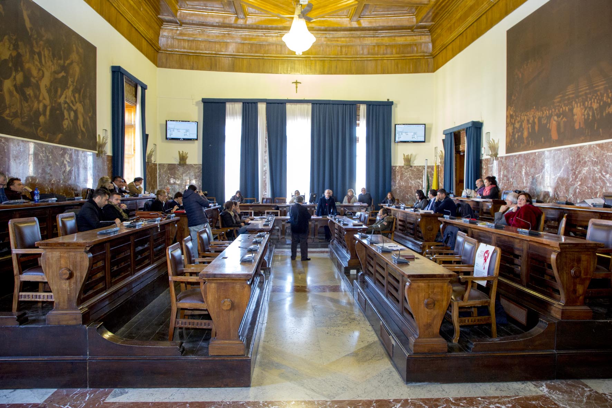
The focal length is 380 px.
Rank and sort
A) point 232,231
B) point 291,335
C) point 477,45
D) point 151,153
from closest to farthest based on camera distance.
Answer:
1. point 291,335
2. point 232,231
3. point 477,45
4. point 151,153

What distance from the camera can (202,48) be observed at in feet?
42.8

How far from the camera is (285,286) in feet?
19.3

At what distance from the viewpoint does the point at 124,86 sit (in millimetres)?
10133

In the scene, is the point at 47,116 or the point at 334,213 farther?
the point at 334,213

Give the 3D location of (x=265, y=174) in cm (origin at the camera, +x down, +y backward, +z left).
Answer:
(-106, -1370, 145)

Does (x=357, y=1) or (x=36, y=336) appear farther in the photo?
(x=357, y=1)

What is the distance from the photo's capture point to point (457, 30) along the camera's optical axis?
37.0 ft

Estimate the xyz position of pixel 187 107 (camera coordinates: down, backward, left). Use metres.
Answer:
(-3.30, -13.13, 4.06)

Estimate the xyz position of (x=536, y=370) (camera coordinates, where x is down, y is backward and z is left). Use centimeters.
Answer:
(137, -316, -190)

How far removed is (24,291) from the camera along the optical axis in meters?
4.31

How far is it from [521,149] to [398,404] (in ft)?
24.5

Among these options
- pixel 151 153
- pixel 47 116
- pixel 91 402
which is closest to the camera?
pixel 91 402

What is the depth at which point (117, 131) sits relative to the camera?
31.4 ft

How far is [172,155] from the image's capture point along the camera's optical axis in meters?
13.1

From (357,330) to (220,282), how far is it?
6.01ft

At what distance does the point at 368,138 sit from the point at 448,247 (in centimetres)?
860

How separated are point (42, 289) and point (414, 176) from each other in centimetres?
1181

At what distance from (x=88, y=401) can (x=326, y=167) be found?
37.0ft

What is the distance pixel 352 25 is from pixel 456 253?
10.5m

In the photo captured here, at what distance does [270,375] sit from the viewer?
10.5 ft

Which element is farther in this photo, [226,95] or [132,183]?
[226,95]

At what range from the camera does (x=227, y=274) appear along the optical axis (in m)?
3.03
